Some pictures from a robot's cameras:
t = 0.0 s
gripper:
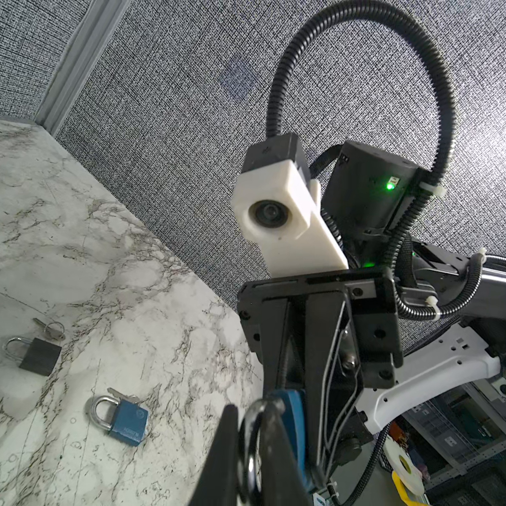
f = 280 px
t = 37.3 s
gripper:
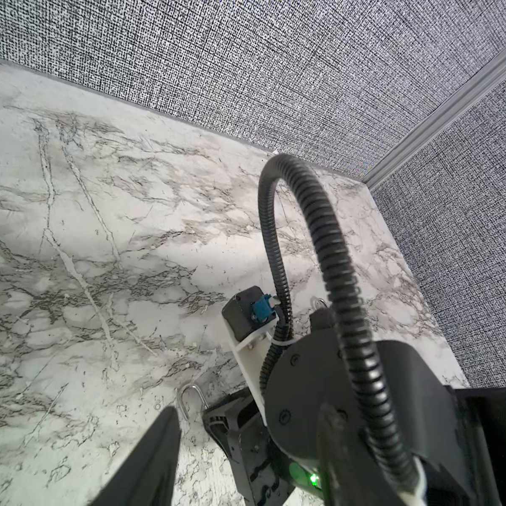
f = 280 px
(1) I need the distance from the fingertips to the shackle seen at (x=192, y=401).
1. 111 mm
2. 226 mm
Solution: 2. 226 mm
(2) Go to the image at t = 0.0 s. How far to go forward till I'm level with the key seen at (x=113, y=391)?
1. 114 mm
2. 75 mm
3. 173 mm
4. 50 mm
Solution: 3. 173 mm
